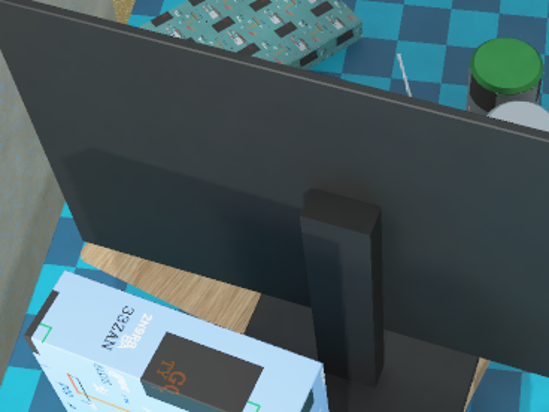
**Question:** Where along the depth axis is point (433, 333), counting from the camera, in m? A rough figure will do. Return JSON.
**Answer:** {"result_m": 0.99}

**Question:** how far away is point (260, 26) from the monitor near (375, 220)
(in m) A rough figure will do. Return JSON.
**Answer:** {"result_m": 0.50}

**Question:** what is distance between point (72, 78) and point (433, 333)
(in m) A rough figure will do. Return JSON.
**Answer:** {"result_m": 0.37}

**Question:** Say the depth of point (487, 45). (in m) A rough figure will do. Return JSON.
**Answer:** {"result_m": 1.15}

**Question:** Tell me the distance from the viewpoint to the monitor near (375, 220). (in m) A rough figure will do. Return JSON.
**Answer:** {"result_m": 0.85}

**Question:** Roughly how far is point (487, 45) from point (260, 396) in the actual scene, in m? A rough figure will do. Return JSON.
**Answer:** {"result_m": 0.54}

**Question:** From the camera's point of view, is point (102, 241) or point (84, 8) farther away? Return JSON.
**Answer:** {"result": "point (84, 8)"}

